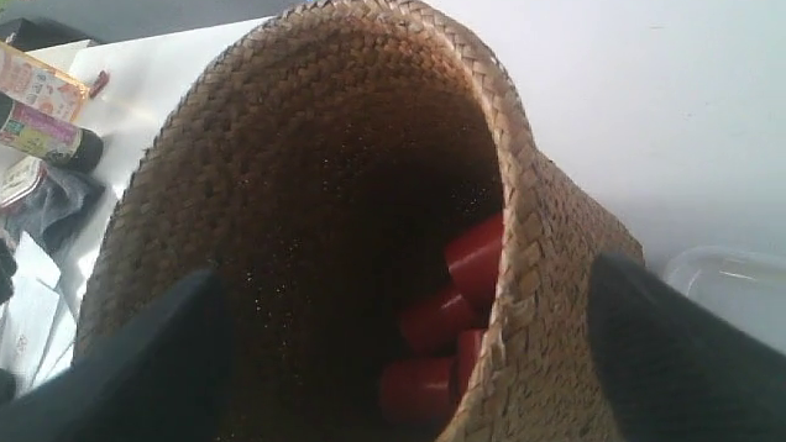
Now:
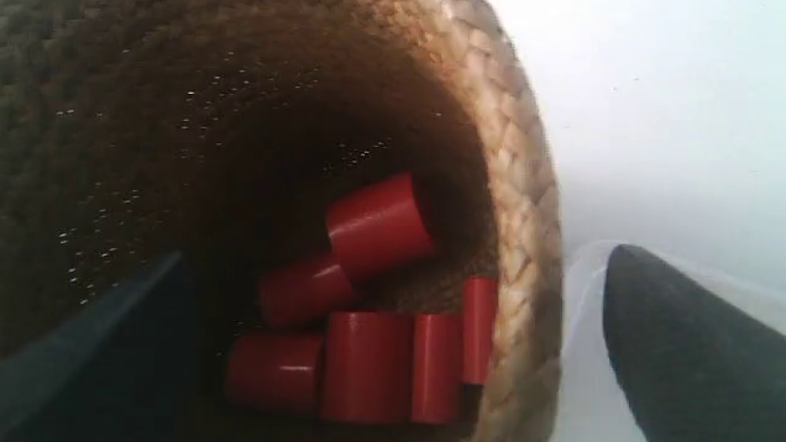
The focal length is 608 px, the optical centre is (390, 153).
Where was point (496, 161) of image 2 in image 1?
[494, 138]
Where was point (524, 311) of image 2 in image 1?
[510, 219]
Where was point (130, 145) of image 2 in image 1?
[287, 204]
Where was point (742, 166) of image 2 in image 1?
out of view
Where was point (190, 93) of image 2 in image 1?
[326, 161]
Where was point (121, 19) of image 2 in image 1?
[273, 110]
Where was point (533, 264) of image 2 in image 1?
[514, 191]
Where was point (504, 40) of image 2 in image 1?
[494, 64]
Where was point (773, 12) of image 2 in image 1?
out of view
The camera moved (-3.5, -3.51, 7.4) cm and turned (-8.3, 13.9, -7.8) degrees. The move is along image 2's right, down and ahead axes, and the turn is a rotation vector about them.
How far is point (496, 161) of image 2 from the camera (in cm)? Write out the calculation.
Match in image 1: (494, 138)
Lens distortion: small
Without the rotation = (494, 138) rotated by (8.3, -13.9, 7.8) degrees = (353, 54)
Shift in x = 353 - 496 = -143 px
Pixels from centre = 353 - 390 = -37 px
Depth = (focal length * move right - pixels from centre * move ahead) / shift = (608 * (-3.5) - (-37) * 7.4) / (-143) = (-2128 - (-273.8)) / (-143) = -1854.2 / (-143) = 13.0 cm
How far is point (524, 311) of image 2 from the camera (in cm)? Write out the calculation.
Match in image 1: (510, 219)
Lens distortion: small
Without the rotation = (510, 219) rotated by (8.3, -13.9, 7.8) degrees = (357, 135)
Shift in y = 135 - 311 = -176 px
Pixels from centre = 135 - 153 = -18 px
Depth = (focal length * move down - pixels from centre * move ahead) / shift = (608 * (-3.51) - (-18) * 7.4) / (-176) = (-2134.08 - (-133.2)) / (-176) = -2000.88 / (-176) = 11.4 cm
